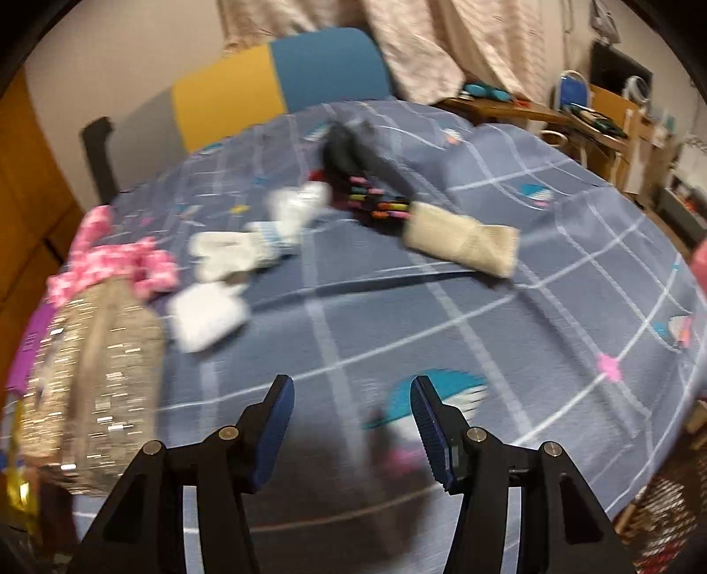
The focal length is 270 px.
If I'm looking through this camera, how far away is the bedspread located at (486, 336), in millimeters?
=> roughly 189 mm
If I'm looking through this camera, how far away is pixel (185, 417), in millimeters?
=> roughly 180 mm
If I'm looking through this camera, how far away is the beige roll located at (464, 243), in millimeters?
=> roughly 223 mm
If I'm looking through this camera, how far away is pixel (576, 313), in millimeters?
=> roughly 182 mm
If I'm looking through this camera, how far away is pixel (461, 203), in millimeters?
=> roughly 293 mm
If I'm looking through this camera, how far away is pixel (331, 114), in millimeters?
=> roughly 509 mm
